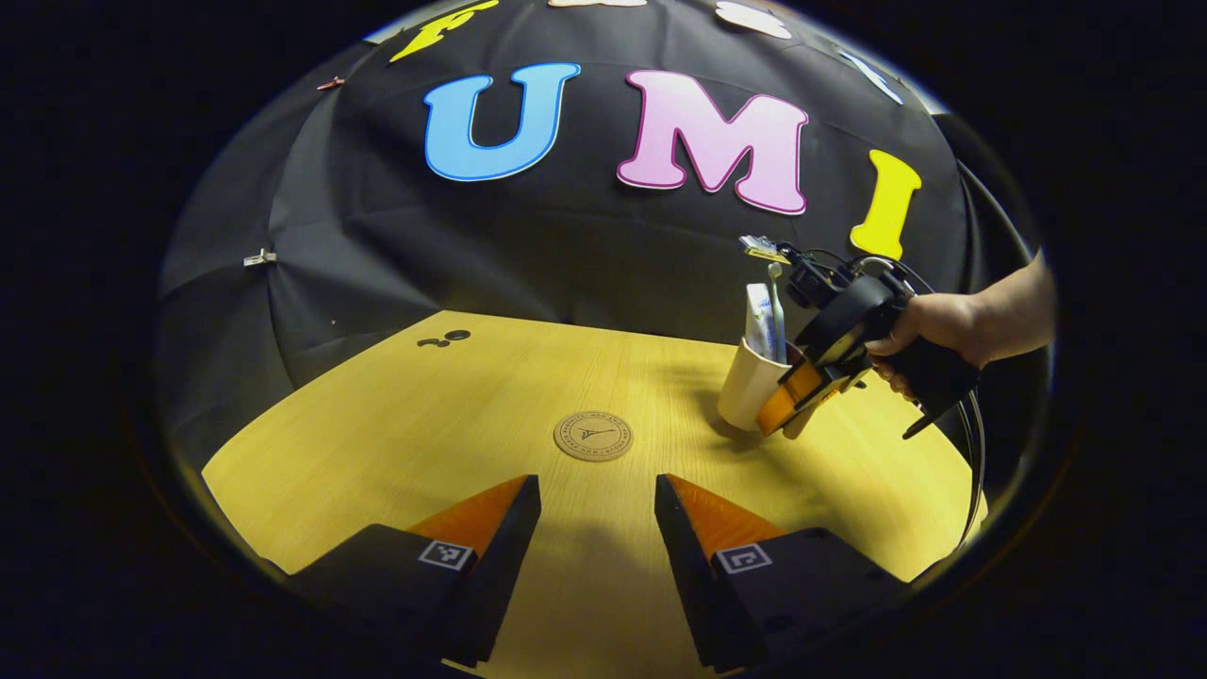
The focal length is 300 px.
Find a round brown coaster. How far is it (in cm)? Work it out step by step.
Position in the image: (593, 436)
Edge pixels: (553, 437), (633, 437)
Size in the image = 633 − 553 = 80 px
Real size ≈ 8.5 cm
Depth = focal length × real size / size in the image = 300 × 8.5 / 80 = 31.9 cm
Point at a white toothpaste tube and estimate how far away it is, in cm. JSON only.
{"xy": [757, 322], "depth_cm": 27.9}
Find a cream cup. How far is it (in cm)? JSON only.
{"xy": [743, 389], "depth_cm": 28.9}
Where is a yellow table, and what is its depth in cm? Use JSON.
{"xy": [396, 424], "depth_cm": 28.1}
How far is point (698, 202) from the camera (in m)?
0.461
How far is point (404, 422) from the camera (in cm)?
28.8
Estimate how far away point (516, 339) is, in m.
0.541
